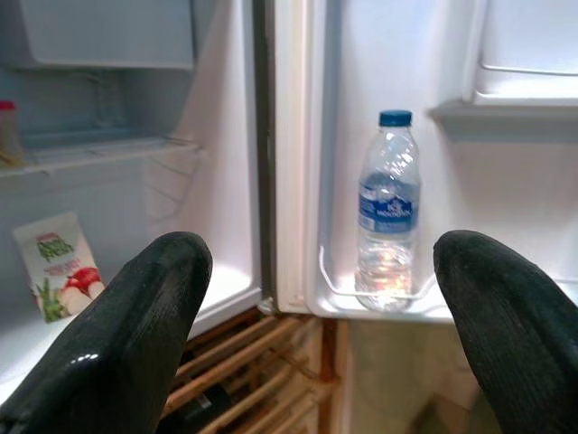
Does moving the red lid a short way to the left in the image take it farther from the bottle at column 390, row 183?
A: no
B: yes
B
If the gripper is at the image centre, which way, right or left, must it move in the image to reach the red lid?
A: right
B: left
B
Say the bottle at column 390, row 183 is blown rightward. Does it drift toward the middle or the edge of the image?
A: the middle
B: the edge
B
